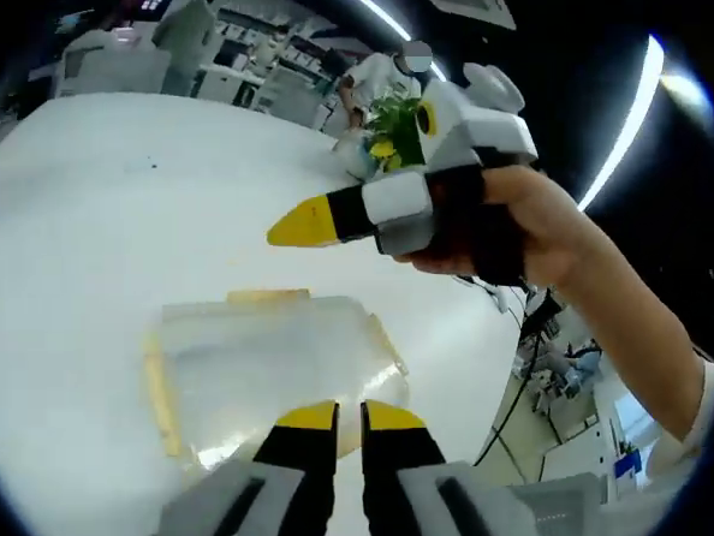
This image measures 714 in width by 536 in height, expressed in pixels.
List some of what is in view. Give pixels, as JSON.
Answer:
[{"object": "white sleeve", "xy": [706, 421]}, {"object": "white bench", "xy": [78, 237]}, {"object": "container", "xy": [265, 364]}]

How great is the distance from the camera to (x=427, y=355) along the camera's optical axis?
34.6cm

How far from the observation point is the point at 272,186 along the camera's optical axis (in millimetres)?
449

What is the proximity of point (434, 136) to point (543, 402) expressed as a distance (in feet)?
10.865

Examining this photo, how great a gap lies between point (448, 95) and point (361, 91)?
149.2cm

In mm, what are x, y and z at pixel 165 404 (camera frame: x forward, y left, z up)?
(121, 136, -94)

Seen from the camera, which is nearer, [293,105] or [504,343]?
[504,343]

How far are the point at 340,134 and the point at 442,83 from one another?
139.7 centimetres

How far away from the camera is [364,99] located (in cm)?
127.6

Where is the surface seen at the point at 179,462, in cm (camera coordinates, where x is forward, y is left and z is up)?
(10.2, 12.2, -13.1)

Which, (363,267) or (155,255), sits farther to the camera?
(363,267)

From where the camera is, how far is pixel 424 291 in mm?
491

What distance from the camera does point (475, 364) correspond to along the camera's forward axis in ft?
1.322

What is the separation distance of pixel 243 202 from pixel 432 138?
314mm

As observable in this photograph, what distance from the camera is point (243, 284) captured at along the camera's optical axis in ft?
0.835

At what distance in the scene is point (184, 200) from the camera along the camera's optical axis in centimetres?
28.7

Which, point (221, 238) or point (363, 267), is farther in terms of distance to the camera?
point (363, 267)

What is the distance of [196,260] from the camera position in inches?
9.32
